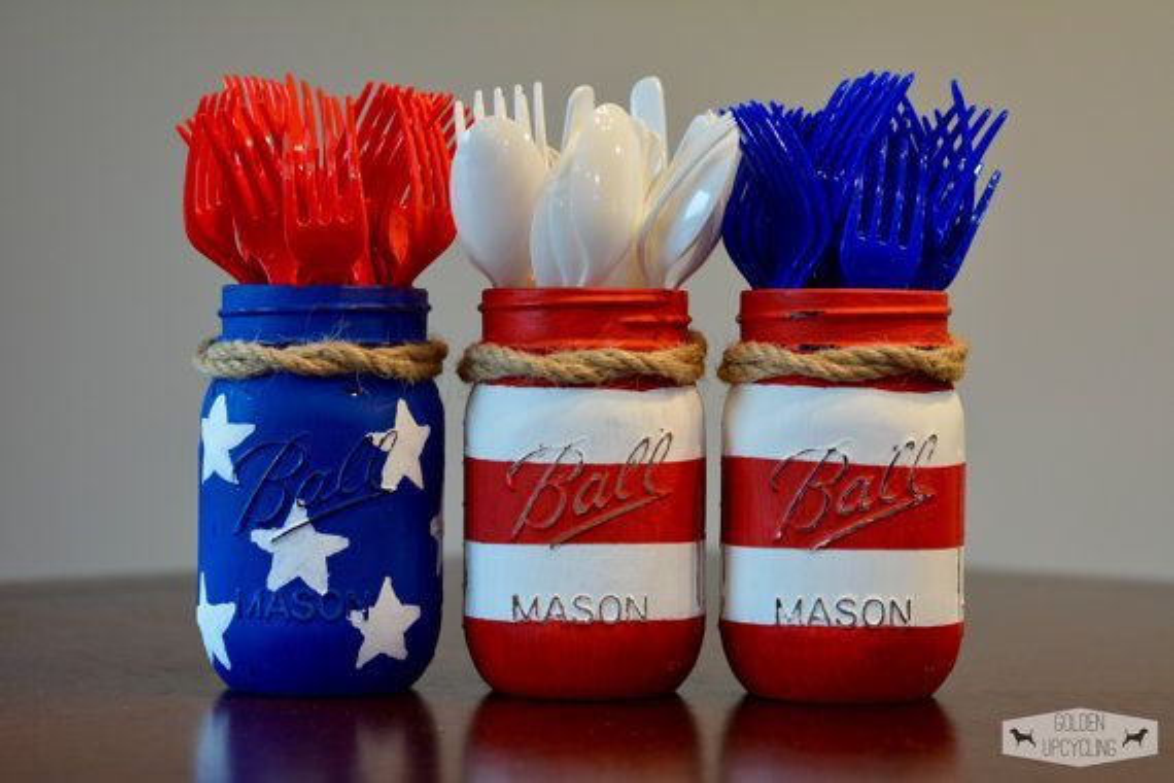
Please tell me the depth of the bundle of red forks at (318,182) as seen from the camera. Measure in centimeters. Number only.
101.7

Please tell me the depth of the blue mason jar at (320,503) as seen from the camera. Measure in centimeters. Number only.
102.2

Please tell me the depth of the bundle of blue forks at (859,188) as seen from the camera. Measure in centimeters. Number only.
101.4

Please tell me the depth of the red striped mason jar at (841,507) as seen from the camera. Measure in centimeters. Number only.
101.2

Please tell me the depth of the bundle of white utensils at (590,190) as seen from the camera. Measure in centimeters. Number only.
99.6

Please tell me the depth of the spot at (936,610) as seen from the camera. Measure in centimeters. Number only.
101.9

